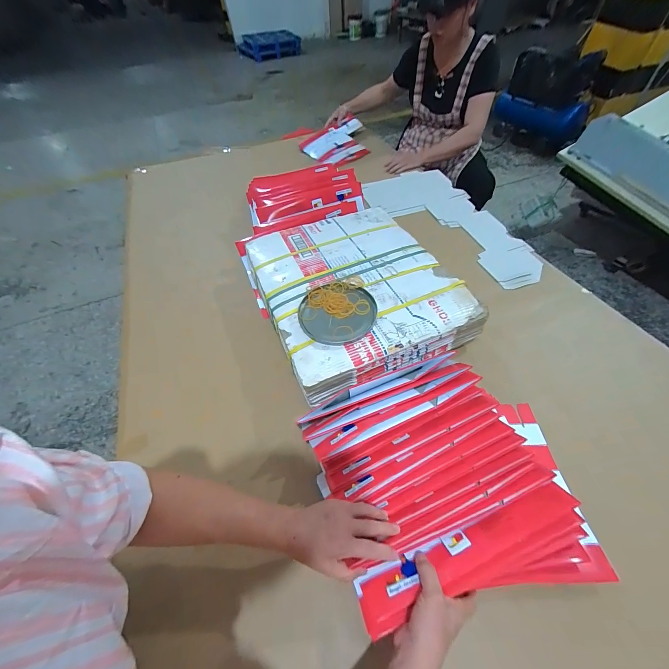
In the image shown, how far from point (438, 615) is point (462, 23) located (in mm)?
1636

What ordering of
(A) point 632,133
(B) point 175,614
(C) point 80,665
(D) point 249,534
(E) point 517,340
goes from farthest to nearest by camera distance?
(A) point 632,133
(E) point 517,340
(B) point 175,614
(D) point 249,534
(C) point 80,665

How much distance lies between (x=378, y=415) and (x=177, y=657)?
1.483 ft

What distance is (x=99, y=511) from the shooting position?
10.93 inches

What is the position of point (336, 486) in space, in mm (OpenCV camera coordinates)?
(4, 255, 498)

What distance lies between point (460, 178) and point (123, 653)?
1.602m

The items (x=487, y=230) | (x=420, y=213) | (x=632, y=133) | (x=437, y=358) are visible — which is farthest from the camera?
(x=632, y=133)

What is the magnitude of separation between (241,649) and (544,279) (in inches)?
41.27

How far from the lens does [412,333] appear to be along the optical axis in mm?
614

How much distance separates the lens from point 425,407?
557 mm

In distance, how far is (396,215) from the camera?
43.37 inches

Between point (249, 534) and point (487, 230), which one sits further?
point (487, 230)

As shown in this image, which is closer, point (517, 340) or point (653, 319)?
point (517, 340)

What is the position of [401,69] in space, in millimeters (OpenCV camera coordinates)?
(295, -1160, 1302)

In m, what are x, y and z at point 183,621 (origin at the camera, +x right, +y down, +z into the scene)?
(-0.227, 0.432, 0.448)

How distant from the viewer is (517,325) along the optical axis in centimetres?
72.8

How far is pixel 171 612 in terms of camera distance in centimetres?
45.3

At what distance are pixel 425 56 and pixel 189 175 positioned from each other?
1.120 meters

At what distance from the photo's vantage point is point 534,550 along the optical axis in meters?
0.433

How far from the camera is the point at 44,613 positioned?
0.200 metres

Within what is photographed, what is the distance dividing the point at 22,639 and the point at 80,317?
195.0 centimetres

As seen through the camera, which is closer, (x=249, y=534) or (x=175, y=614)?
(x=249, y=534)

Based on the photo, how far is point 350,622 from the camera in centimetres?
44.3
